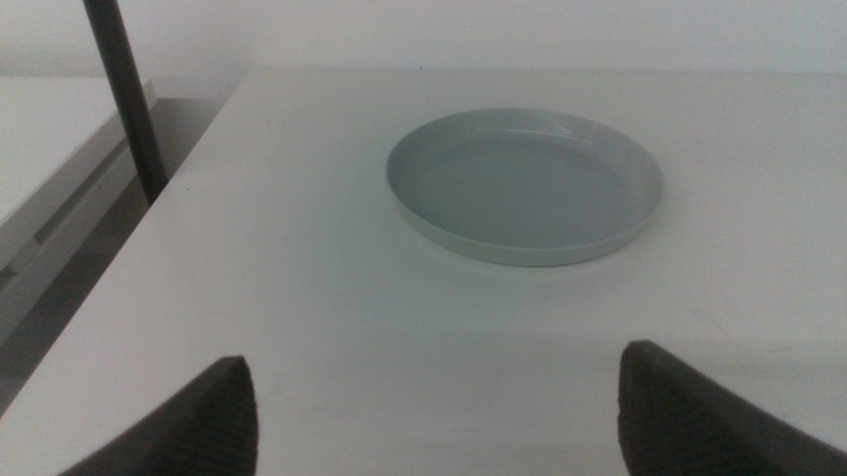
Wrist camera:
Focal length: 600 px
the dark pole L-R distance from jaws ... left by 203 mm
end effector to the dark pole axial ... 307 mm
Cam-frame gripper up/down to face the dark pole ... up
